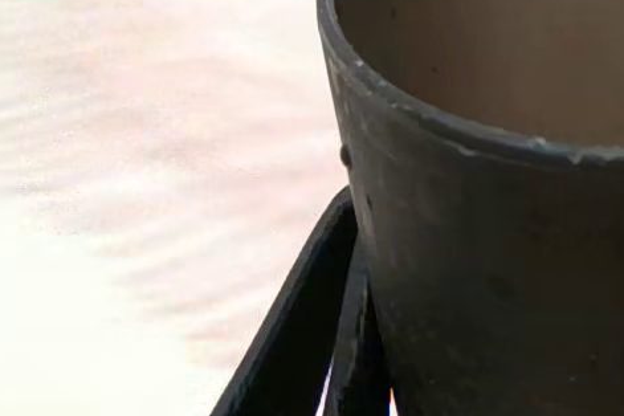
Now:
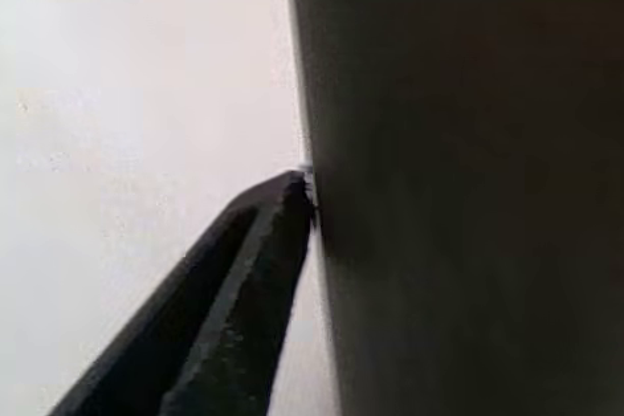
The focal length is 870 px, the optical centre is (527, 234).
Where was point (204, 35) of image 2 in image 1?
out of view
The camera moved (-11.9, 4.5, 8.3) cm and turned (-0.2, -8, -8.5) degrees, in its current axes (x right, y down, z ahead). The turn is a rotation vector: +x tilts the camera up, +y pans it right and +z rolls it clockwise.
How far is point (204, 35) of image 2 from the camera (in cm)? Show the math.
Match in image 1: out of view, so can't triangulate
Depth ≈ 29.9 cm
